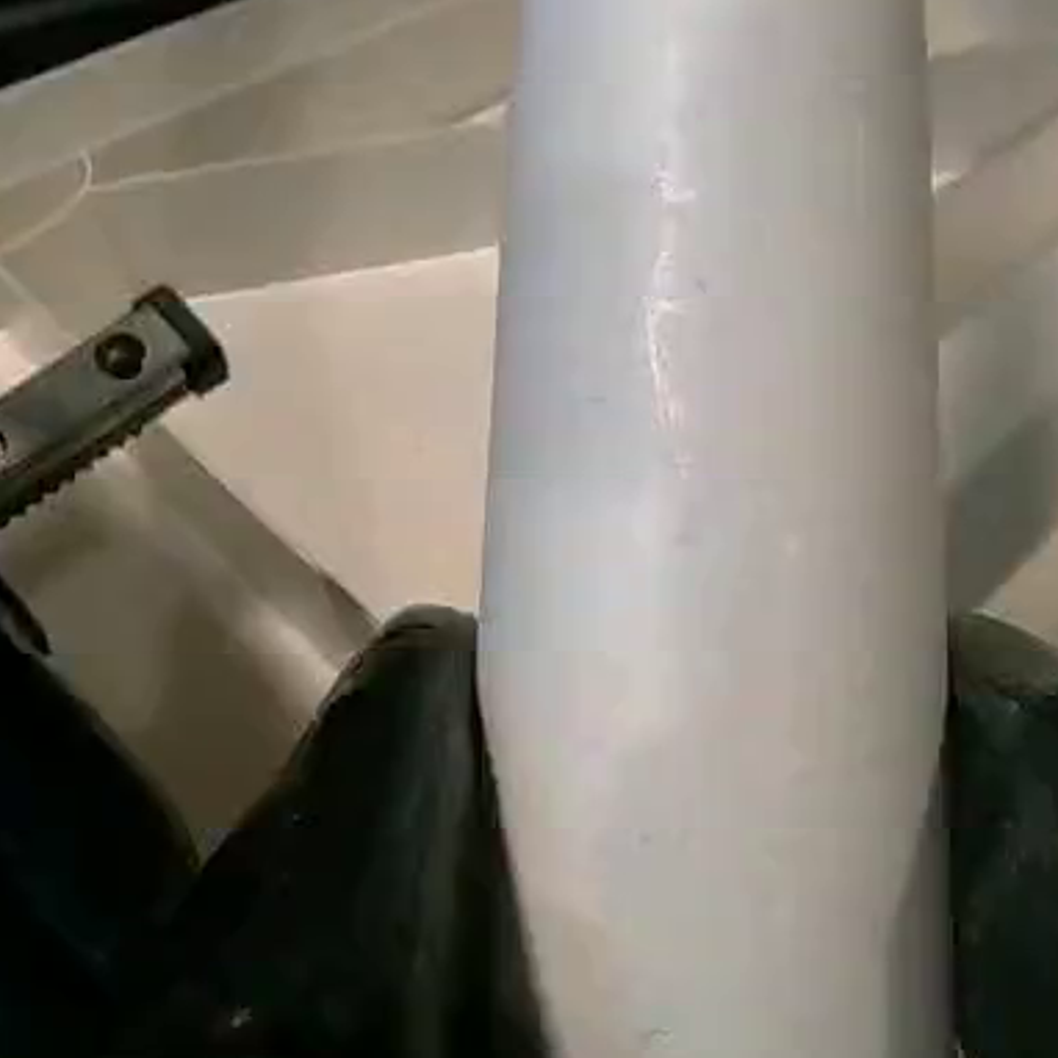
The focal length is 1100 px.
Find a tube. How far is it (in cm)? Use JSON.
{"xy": [718, 452], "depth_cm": 9.0}
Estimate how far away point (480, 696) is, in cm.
9.2
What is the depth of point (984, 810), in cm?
8.8
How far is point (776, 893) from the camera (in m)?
0.085
